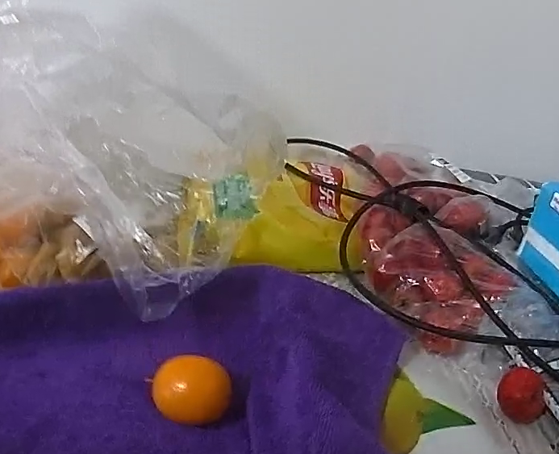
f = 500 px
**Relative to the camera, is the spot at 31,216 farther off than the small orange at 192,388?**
yes

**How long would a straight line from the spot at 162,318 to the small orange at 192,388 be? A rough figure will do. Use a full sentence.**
The vector from the spot at 162,318 to the small orange at 192,388 has a length of 62 mm.

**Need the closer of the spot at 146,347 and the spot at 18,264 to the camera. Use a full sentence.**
Between the spot at 146,347 and the spot at 18,264, the lens is nearest to the spot at 146,347.

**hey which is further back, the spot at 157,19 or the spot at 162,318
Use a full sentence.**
Out of the spot at 157,19 and the spot at 162,318, the one further from the camera is the spot at 157,19.

